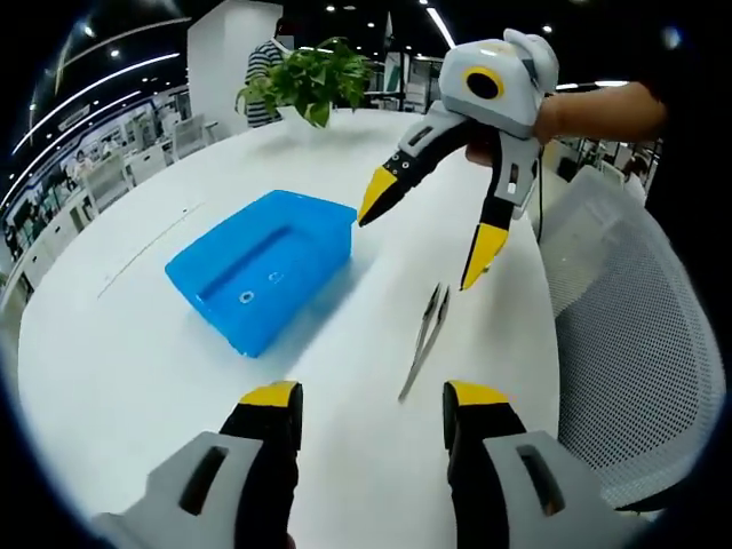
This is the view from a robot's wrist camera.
Relative to the camera, the spot at pixel [256, 399] sits at a depth of 0.08 metres.
Seen from the camera, the spot at pixel [381, 374] lies at a depth of 0.17 metres.
Measured from the camera, the spot at pixel [480, 261] is 0.15 metres away.
The depth of the spot at pixel [334, 94] is 0.52 metres.
The distance separating the spot at pixel [381, 374] and the spot at pixel [480, 261] is roughly 0.11 metres.
From the viewpoint of this photo, the spot at pixel [348, 156] is 0.54 metres away.
